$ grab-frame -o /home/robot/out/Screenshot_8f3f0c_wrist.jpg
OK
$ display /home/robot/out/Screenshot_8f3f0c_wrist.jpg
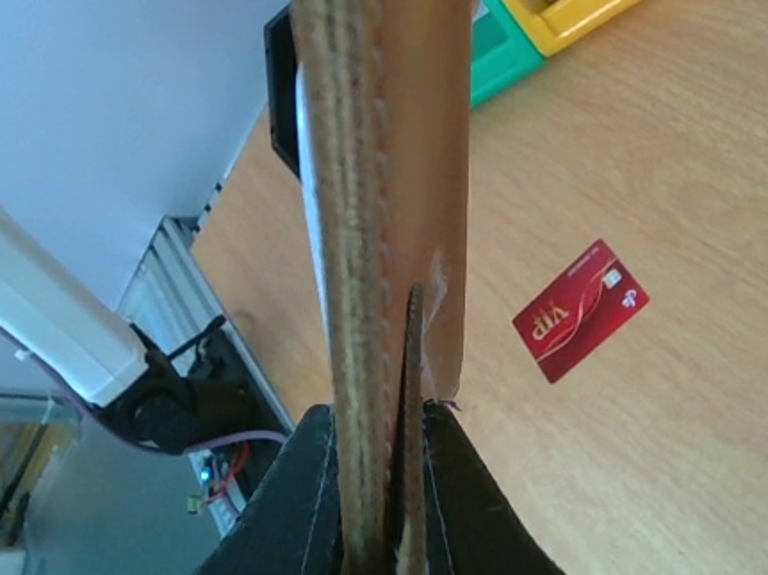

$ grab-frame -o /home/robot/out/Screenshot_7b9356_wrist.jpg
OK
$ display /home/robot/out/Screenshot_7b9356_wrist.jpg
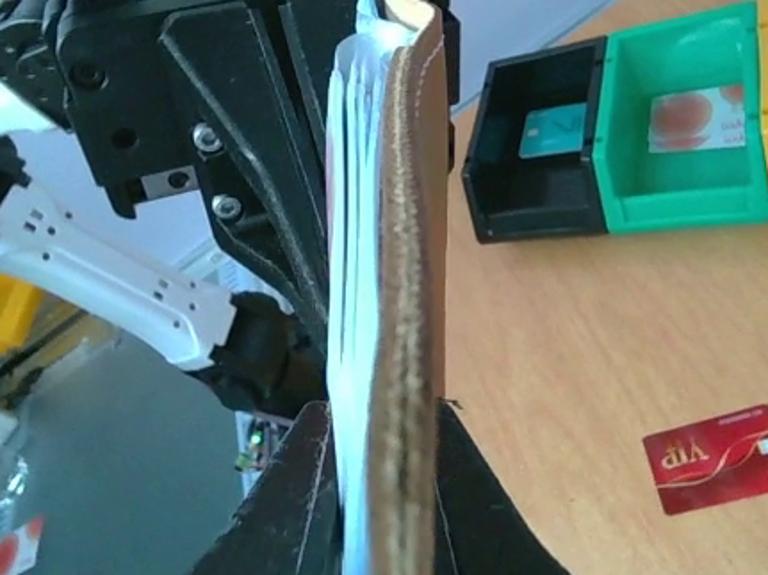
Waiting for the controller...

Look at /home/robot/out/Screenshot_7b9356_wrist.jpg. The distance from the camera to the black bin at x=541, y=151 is 67.6 cm.
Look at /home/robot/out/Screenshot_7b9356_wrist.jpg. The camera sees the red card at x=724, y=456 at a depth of 45.4 cm.
